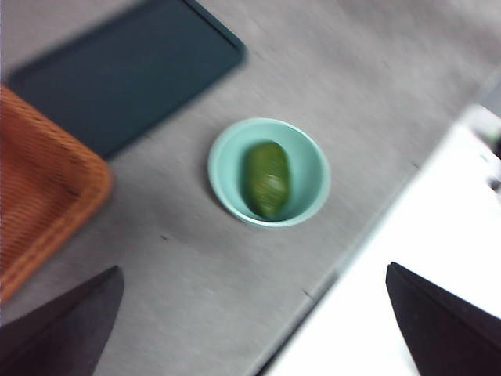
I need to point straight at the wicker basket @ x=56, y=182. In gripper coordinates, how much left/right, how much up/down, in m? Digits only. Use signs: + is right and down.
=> -0.214, 0.056
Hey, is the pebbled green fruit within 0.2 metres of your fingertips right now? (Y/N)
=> N
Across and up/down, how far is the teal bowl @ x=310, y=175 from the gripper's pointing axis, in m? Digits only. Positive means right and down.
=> 0.058, 0.052
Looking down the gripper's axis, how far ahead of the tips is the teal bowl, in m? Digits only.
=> 0.263
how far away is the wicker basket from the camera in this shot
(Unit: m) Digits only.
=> 0.380
